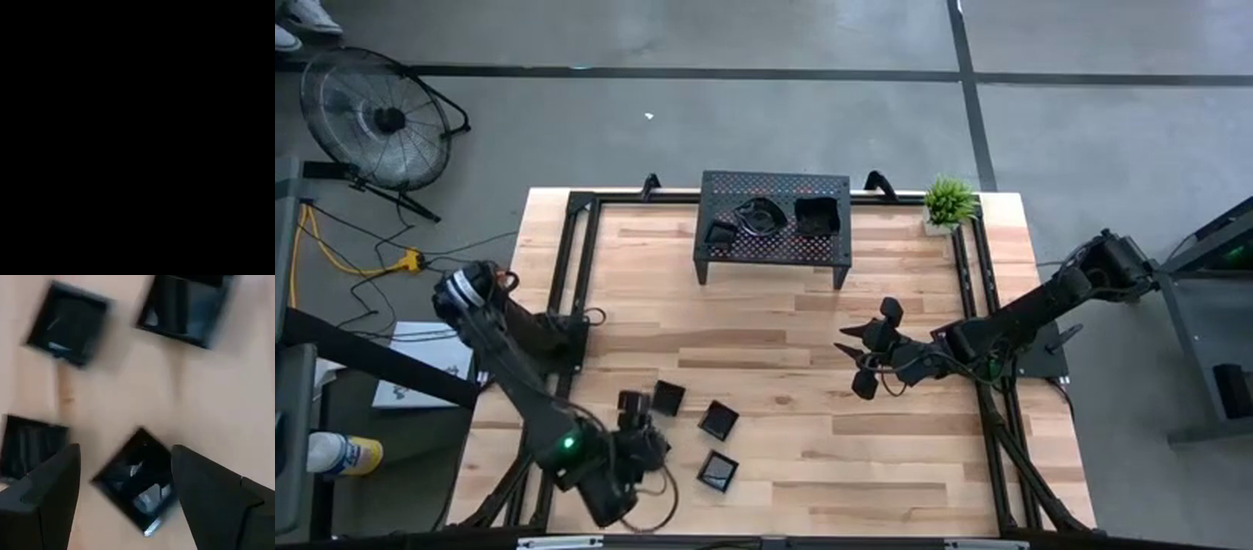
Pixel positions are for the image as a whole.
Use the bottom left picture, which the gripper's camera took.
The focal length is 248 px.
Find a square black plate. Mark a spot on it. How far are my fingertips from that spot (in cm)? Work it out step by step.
Where the fingertips would meet: at (130, 457), depth ≈ 11.0 cm
Square black plate: at (137, 478), depth ≈ 19.7 cm
Ahead = object depth - fingertip depth = 19.7 - 11.0 = 8.7 cm
Right of the fingertips ≈ 1.4 cm
Down from the fingertips ≈ 3.2 cm
Straight-line distance = √(ahead² + right² + down²) = √(8.7² + 1.4² + 3.2²) = 9.4 cm
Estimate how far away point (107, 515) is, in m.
0.215
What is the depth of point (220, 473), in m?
0.079
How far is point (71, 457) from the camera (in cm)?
8.9
